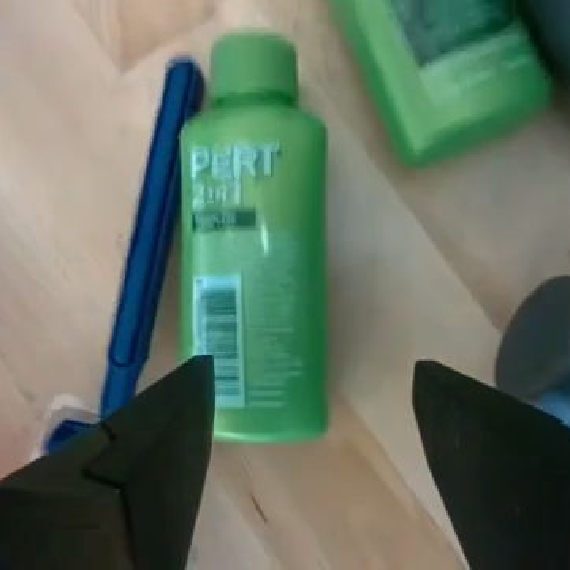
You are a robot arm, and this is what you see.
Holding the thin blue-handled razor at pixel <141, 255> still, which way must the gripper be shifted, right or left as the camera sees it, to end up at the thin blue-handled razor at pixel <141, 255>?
left
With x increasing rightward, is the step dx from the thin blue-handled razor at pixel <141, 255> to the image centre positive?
yes
